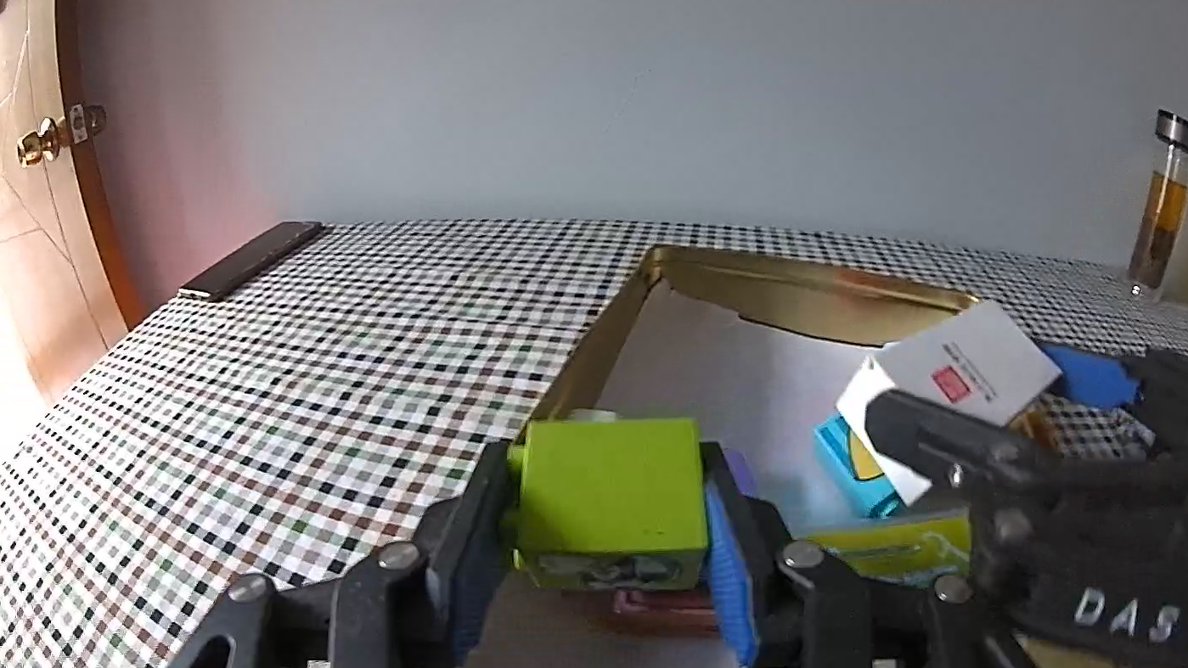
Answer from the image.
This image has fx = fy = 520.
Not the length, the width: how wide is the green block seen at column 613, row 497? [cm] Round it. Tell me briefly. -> roughly 4 centimetres
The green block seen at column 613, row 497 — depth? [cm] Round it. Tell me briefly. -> I'd say 10 centimetres.
